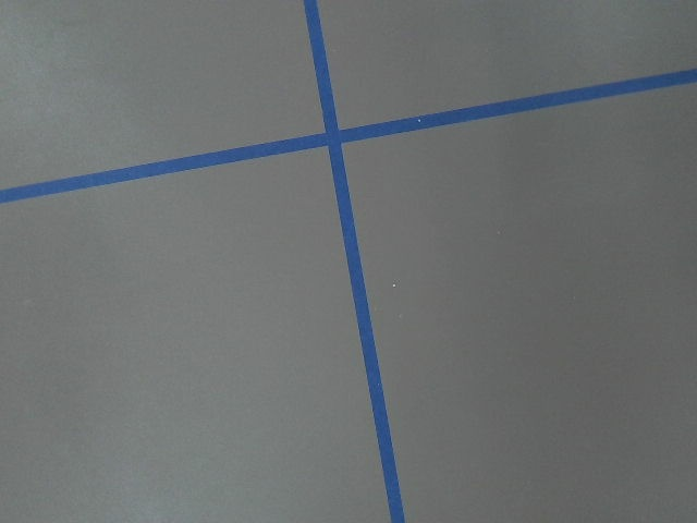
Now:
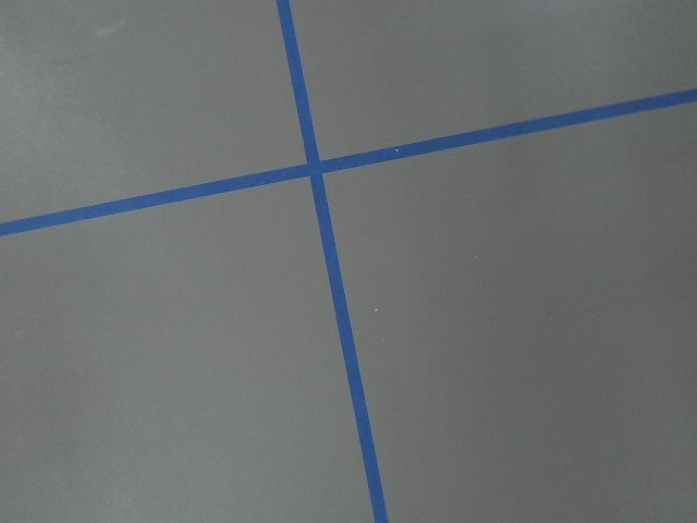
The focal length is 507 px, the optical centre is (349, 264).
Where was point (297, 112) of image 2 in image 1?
[317, 79]
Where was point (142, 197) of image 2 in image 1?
[154, 164]
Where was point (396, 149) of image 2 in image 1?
[419, 120]
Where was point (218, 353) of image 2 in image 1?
[231, 326]
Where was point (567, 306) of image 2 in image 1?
[590, 286]
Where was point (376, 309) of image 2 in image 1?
[393, 285]
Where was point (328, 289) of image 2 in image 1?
[345, 263]
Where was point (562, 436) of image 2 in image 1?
[580, 417]
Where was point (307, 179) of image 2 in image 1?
[325, 149]
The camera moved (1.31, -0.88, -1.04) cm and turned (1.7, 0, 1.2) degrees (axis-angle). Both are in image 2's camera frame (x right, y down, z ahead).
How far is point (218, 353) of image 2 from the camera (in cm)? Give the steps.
Same point in image 1: (231, 326)
Lens distortion: small
Corrected for the turn = (231, 326) rotated by (-1.7, 0, -1.2) degrees = (232, 344)
Parallax in x = 232 − 218 = 14 px
Pixels from centre = 232 − 349 = -117 px
Depth = (focal length × move right − pixels from centre × move ahead) / parallax = (507 × 1.31 − (-117) × (-1.04)) / 14 = (664.17 − 121.68) / 14 = 542.49 / 14 = 38.7 cm
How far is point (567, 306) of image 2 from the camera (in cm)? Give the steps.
Same point in image 1: (590, 286)
Lens distortion: small
Corrected for the turn = (590, 286) rotated by (-1.7, 0, -1.2) degrees = (591, 296)
Parallax in x = 591 − 567 = 24 px
Pixels from centre = 591 − 349 = 242 px
Depth = (focal length × move right − pixels from centre × move ahead) / parallax = (507 × 1.31 − 242 × (-1.04)) / 24 = (664.17 − (-251.68)) / 24 = 915.85 / 24 = 38.2 cm
